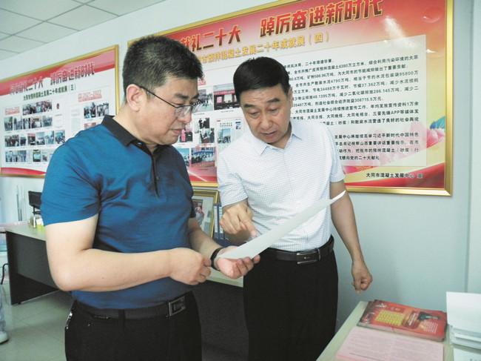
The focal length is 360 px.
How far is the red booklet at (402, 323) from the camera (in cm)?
109.8
